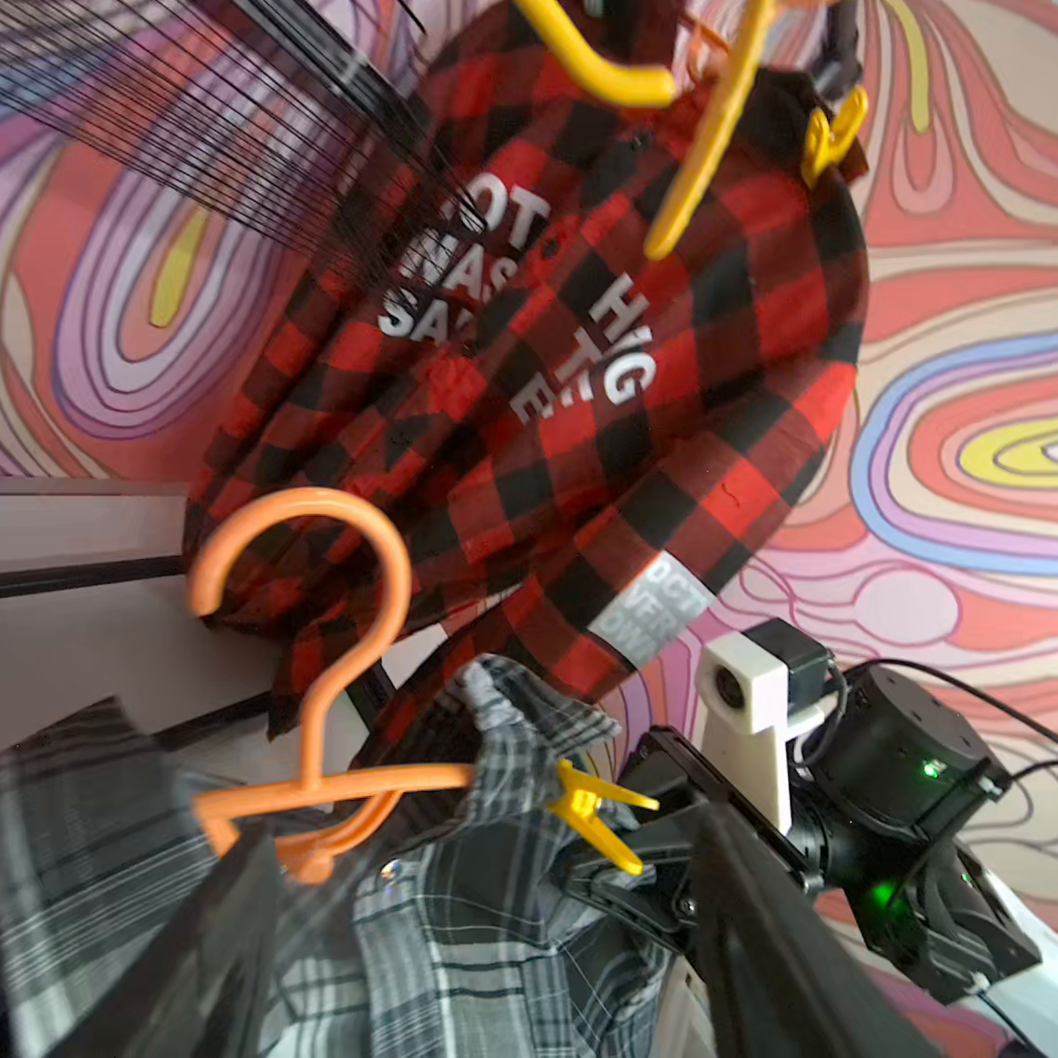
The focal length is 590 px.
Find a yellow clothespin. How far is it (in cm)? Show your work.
Position in the image: (826, 141)
Edge pixels: (804, 181), (856, 86)
Span in the image = √((856 − 804)² + (181 − 86)²) = 108 px
Actual span ≈ 5.9 cm
Depth = focal length × actual span / span in the image = 590 × 5.9 / 108 = 32.2 cm
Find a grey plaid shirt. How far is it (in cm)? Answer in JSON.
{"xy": [438, 953], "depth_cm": 23.8}
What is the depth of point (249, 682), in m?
0.587
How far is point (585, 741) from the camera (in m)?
0.242
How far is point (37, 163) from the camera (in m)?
0.410
